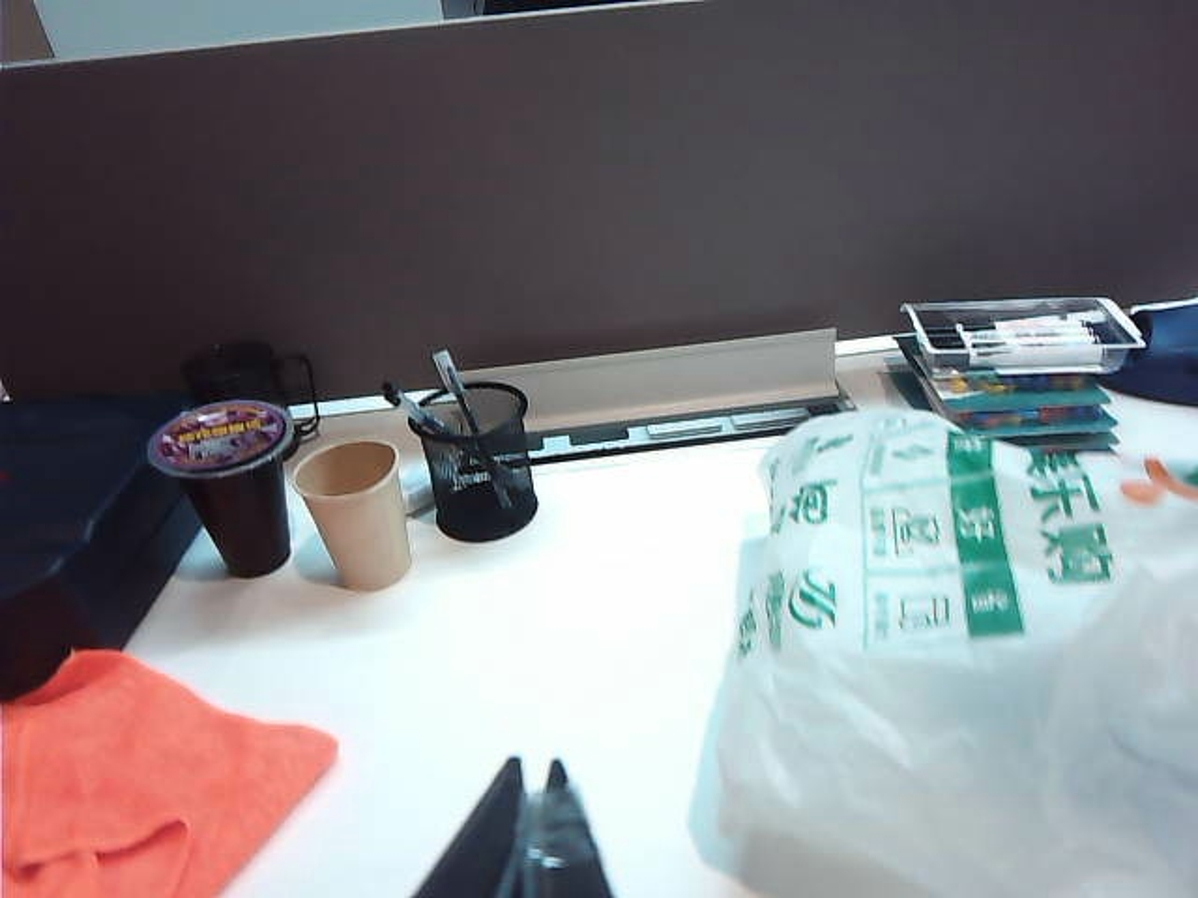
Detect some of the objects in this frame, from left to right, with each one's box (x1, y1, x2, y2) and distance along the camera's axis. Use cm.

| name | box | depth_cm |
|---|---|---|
| orange cloth | [0, 651, 337, 898] | 48.3 |
| dark cup with lid | [148, 398, 294, 578] | 58.8 |
| black mug | [182, 340, 320, 443] | 77.9 |
| brown paper cup | [292, 440, 410, 591] | 63.7 |
| black mesh pen holder | [410, 382, 537, 543] | 65.3 |
| pen | [432, 350, 513, 511] | 66.8 |
| white plastic bag | [717, 412, 1198, 898] | 34.9 |
| clear plastic tray | [902, 297, 1144, 374] | 73.4 |

